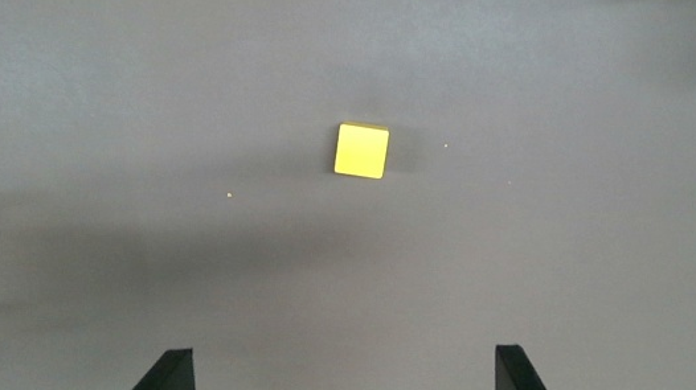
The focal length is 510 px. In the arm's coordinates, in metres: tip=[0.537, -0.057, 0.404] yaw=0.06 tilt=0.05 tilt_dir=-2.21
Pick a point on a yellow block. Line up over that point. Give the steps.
Yellow block: pixel (361, 151)
Going straight down, the gripper lands at: (375, 175)
Gap right in the picture ≈ -0.014 m
Gap up in the picture ≈ 0.025 m
Picture right, in the arm's axes = (cos(yaw), sin(yaw)) = (cos(0.06), sin(0.06)) = (0.998, 0.060)
Picture up, in the arm's axes = (-sin(yaw), cos(yaw)) = (-0.060, 0.998)
Move = gap right × picture right + gap up × picture up = -0.014 × (0.998, 0.060) + 0.025 × (-0.060, 0.998) = (-0.015, 0.024) m
Target = tip + move = (0.537, -0.057) + (-0.015, 0.024) = (0.522, -0.033) m
Distance to move = √((-0.015)² + 0.024²) = 0.028 m
Lined up already (within 0.02 m)? 0.028 ≥ 0.02, so no
